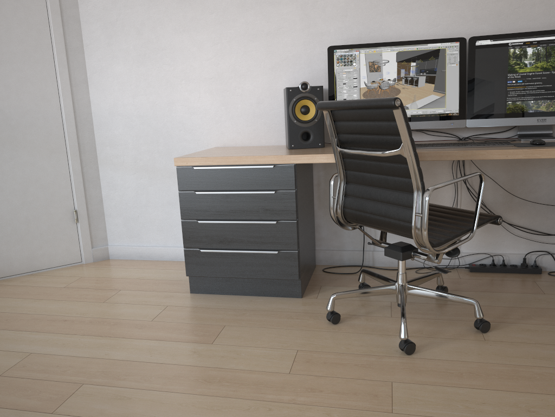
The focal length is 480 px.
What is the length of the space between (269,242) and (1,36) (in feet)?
6.59

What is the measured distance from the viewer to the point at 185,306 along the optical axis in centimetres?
247

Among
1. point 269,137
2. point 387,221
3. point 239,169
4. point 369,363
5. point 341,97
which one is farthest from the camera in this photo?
point 269,137

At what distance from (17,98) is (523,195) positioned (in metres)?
3.01

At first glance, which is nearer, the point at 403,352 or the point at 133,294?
the point at 403,352

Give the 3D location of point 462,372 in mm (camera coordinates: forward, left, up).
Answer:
(1758, -675, -598)

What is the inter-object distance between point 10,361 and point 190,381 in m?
0.82

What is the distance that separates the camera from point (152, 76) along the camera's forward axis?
9.86 feet

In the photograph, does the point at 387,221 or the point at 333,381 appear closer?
the point at 333,381

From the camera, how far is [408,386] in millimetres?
1686

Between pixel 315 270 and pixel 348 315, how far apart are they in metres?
0.66

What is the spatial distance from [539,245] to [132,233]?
2527 mm

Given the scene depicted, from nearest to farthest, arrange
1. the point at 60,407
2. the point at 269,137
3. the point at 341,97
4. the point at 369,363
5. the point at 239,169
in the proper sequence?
the point at 60,407, the point at 369,363, the point at 239,169, the point at 341,97, the point at 269,137

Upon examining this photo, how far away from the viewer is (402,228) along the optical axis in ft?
6.29

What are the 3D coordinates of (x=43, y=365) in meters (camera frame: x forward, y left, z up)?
(1.95, 0.95, -0.64)

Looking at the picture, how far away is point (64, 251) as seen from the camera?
319 cm

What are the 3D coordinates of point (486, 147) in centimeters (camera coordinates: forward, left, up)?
(223, -97, 28)

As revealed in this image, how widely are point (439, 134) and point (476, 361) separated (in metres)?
1.34

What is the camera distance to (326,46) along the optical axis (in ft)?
8.98

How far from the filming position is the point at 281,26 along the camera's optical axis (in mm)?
2769

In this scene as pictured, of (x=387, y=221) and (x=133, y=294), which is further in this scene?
(x=133, y=294)

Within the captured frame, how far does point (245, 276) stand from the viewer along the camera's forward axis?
8.20 ft

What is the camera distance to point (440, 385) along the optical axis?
5.52ft
